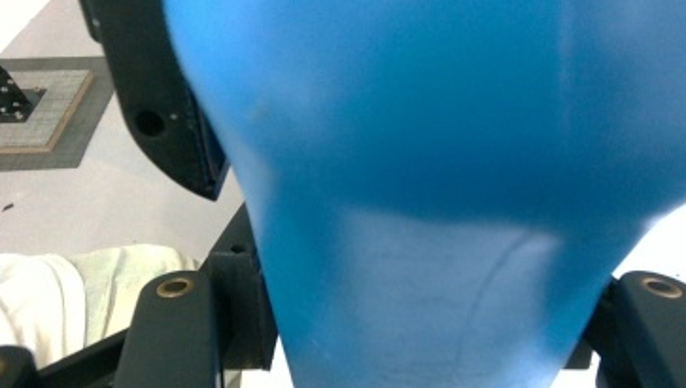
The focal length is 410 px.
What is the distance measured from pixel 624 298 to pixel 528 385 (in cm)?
2.3

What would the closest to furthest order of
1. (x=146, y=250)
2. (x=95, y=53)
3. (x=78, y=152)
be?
(x=146, y=250) → (x=78, y=152) → (x=95, y=53)

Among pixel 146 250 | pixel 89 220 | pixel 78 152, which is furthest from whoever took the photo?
pixel 78 152

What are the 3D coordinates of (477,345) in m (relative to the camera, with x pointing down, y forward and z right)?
(0.023, 0.062, 0.021)

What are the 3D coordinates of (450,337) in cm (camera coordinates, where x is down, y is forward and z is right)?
(2.1, 6.1, 1.6)

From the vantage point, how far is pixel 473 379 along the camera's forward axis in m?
0.069

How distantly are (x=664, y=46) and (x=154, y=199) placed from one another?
2.232 feet

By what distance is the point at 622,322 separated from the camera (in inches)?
2.61

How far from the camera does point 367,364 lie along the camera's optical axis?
0.222ft

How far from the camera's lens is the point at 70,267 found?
309mm

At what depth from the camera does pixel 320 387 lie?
7.9 centimetres

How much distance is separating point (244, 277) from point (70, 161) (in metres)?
0.740

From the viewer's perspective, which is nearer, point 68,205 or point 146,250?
point 146,250

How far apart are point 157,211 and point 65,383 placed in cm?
60.0

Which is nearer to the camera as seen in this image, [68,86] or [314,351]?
[314,351]

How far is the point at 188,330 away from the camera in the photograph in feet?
0.206

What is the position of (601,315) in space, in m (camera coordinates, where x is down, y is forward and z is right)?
(0.022, 0.073, 0.047)

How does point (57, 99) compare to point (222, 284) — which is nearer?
point (222, 284)

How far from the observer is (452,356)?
64 millimetres

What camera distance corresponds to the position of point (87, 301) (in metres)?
0.300

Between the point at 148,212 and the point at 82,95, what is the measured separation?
32.6cm

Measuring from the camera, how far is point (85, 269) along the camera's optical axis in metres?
0.315

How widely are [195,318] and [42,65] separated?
0.965m
